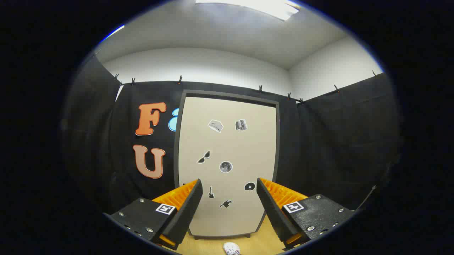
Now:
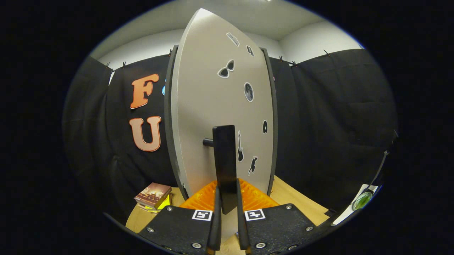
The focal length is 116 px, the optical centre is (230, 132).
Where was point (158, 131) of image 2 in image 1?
[161, 163]
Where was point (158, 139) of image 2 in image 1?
[161, 169]
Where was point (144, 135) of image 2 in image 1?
[147, 163]
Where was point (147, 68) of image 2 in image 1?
[155, 93]
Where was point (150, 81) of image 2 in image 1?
[157, 110]
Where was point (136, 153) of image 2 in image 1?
[137, 175]
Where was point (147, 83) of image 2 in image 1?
[154, 112]
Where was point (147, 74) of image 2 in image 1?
[155, 101]
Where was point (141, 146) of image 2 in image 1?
[143, 171]
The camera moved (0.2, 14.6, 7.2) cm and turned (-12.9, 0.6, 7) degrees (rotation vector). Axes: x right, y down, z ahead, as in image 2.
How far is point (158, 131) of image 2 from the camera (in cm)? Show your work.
In image 1: (161, 163)
Lens distortion: too large to triangulate
Estimated depth ≈ 64.2 cm
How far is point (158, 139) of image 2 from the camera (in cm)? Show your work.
In image 1: (161, 169)
Lens distortion: too large to triangulate
Estimated depth ≈ 64.5 cm
